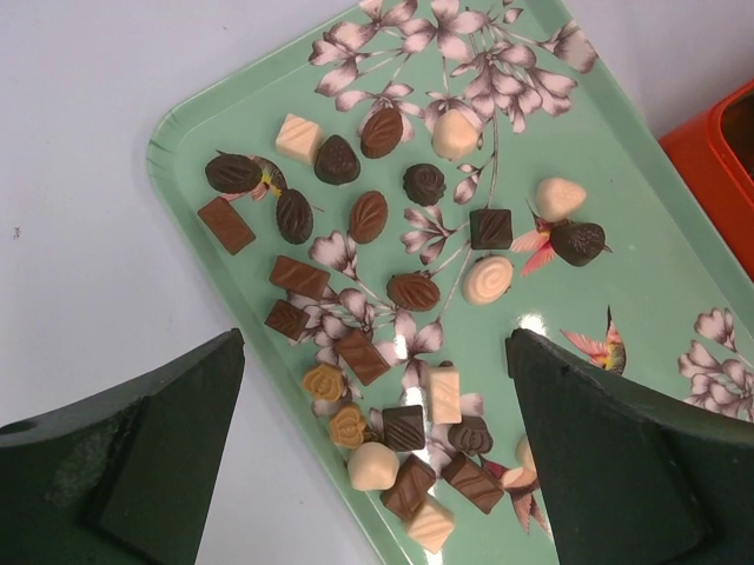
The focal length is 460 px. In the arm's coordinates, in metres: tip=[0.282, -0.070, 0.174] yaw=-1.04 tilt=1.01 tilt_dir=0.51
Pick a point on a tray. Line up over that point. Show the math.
Tray: at (668, 287)
Spot straight below the gripper: (369, 342)
Error right in the picture ≈ 0.210 m
Error up in the picture ≈ 0.037 m
Picture right, in the arm's axes = (cos(yaw), sin(yaw)) = (cos(-1.04), sin(-1.04)) = (0.506, -0.862)
Picture up, in the arm's axes = (-sin(yaw), cos(yaw)) = (0.862, 0.506)
Move = error right * picture right + error up * picture up = 0.210 * (0.506, -0.862) + 0.037 * (0.862, 0.506) = (0.138, -0.162) m
Target = tip + move = (0.282, -0.070) + (0.138, -0.162) = (0.420, -0.232) m
Distance to move = sqrt(0.138^2 + (-0.162)^2) = 0.213 m
Lined up before the move (within 0.02 m)? 0.213 >= 0.02, so no
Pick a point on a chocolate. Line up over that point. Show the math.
Chocolate: at (218, 214)
Spot straight below the gripper: (369, 342)
Error right in the picture ≈ -0.099 m
Error up in the picture ≈ 0.082 m
Picture right, in the arm's axes = (cos(yaw), sin(yaw)) = (cos(-1.04), sin(-1.04)) = (0.506, -0.862)
Picture up, in the arm's axes = (-sin(yaw), cos(yaw)) = (0.862, 0.506)
Move = error right * picture right + error up * picture up = -0.099 * (0.506, -0.862) + 0.082 * (0.862, 0.506) = (0.021, 0.127) m
Target = tip + move = (0.282, -0.070) + (0.021, 0.127) = (0.303, 0.057) m
Distance to move = sqrt(0.021^2 + 0.127^2) = 0.129 m
Lined up before the move (within 0.02 m)? 0.129 >= 0.02, so no
